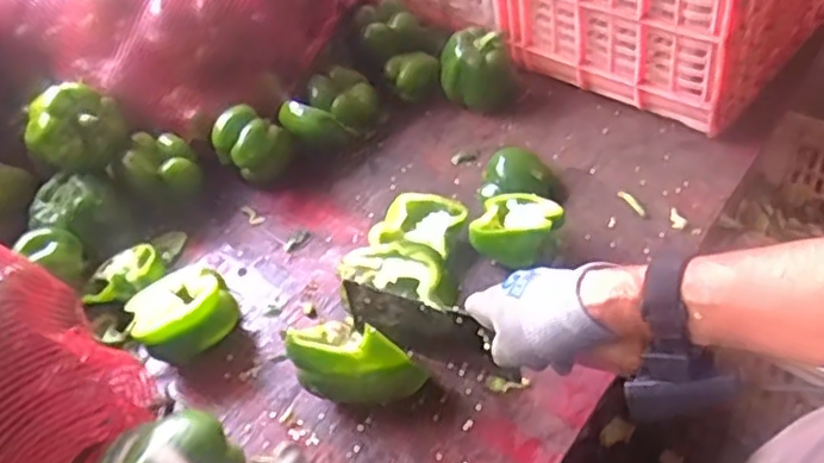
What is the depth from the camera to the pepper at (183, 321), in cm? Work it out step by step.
Opposite edges: (131, 341), (226, 284)
Real size parallel to the image plane ≈ 9.6 cm
Size in pixels = √((226 - 131)² + (341 - 284)²) = 111 px
Focal length ≈ 740 px
Depth = focal length × real size / size in pixels = 740 × 9.6 / 111 = 64.0 cm
